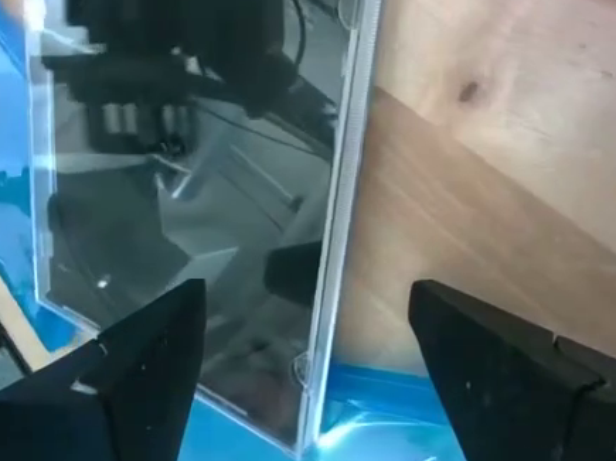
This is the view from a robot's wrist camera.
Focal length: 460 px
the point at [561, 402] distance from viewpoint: 6.2 cm
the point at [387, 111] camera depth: 9.3 cm
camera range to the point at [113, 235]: 15.3 cm
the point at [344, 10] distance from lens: 9.4 cm
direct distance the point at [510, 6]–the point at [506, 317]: 5.2 cm
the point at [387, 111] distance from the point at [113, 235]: 10.5 cm
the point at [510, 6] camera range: 7.6 cm
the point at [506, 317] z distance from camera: 8.3 cm
